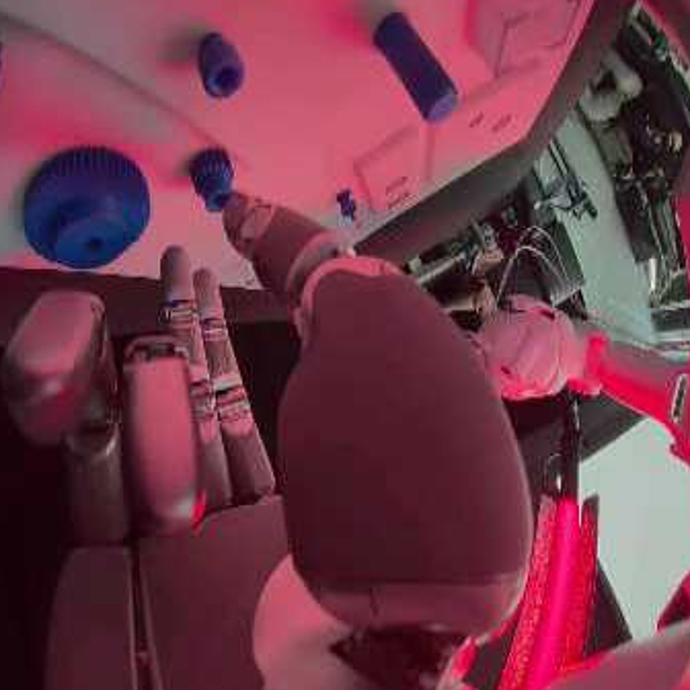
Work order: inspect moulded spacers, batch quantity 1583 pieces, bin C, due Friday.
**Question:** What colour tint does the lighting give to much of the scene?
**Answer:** Pinkish red

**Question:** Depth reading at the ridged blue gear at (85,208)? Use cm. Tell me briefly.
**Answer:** 7.4 cm.

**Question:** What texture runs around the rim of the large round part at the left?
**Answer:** Evenly spaced ridges, like gear teeth

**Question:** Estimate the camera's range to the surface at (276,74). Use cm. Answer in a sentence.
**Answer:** The depth is 8.7 cm.

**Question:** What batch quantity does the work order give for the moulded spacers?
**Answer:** 1583 pieces

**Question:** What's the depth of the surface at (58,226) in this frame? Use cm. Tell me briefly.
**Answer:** About 7.0 cm.

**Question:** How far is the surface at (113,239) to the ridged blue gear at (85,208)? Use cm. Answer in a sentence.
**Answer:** They're about 2.3 cm apart.

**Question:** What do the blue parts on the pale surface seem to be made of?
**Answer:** They seem to be made of plastic.

